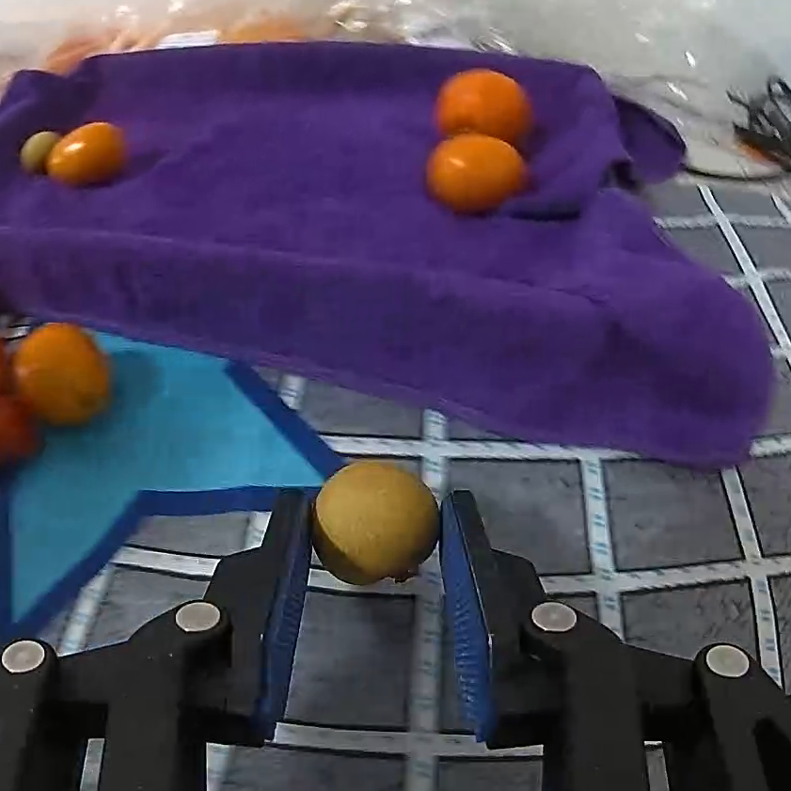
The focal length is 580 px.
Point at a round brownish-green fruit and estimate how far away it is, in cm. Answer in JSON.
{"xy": [376, 515], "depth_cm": 10.7}
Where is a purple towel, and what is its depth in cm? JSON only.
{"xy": [267, 227], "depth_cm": 22.1}
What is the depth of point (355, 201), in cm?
22.9
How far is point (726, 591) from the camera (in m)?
0.117
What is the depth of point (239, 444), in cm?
15.9
